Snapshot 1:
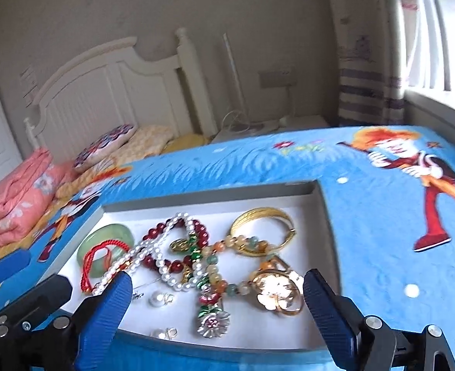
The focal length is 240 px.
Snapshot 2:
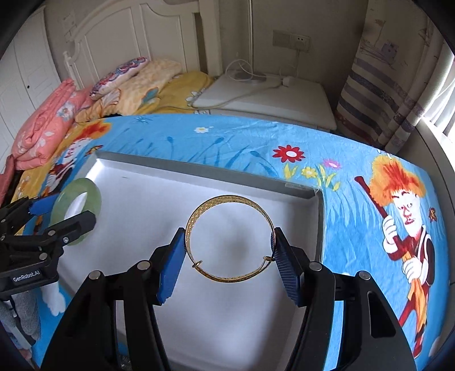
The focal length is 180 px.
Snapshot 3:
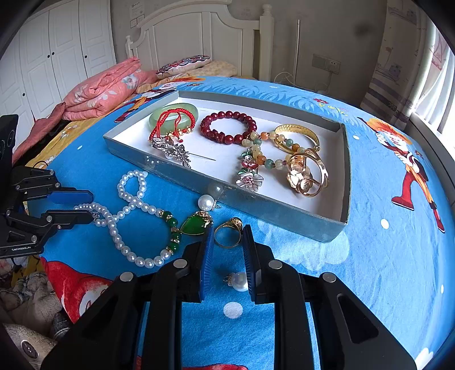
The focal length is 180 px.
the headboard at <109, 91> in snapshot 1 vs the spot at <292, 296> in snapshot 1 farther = the headboard at <109, 91> in snapshot 1
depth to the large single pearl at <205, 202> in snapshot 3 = 140 millimetres
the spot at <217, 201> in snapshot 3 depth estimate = 151 millimetres
